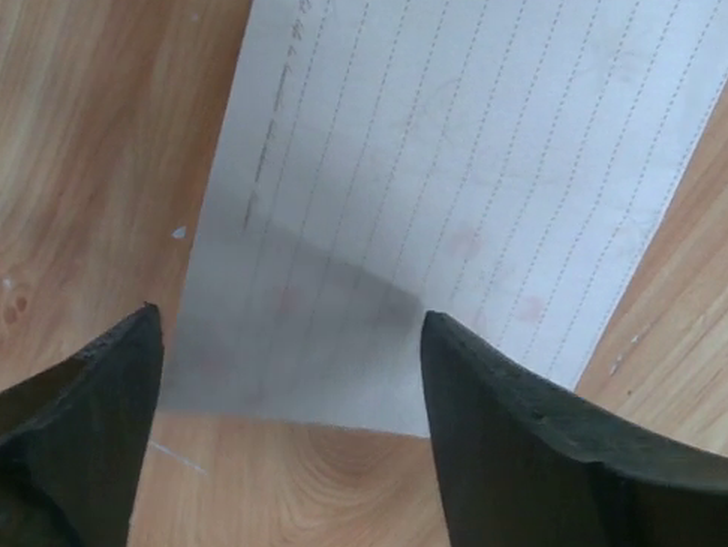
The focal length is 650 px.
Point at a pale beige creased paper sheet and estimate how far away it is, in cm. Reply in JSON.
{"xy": [484, 65], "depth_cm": 14.5}
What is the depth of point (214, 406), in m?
0.186
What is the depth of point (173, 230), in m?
0.166
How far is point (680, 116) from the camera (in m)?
0.146
